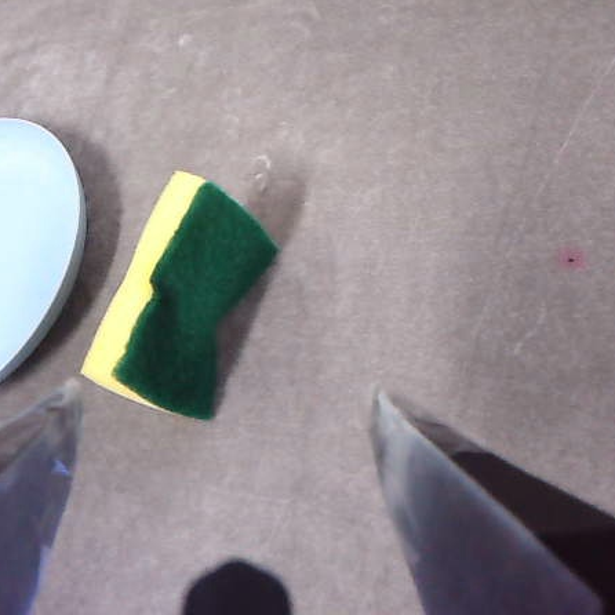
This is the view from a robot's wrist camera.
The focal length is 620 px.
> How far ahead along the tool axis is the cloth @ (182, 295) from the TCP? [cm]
15 centimetres in the pointing direction.
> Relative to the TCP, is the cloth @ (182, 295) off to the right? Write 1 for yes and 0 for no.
0
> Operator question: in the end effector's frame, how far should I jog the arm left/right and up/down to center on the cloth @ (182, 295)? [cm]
Move 2 centimetres left and 4 centimetres down.
